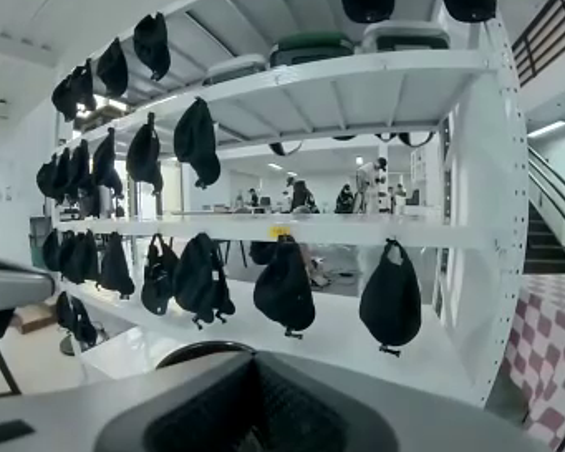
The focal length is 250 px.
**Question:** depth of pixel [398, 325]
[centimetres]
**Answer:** Around 51.9cm.

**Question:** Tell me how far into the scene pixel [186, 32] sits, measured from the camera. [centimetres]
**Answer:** Somewhere near 89.5cm.

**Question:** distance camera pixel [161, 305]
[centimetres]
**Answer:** Maybe 78.5cm.

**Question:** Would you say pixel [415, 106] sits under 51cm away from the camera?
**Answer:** No.

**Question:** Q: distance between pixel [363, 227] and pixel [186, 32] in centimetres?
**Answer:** Around 109.5cm.

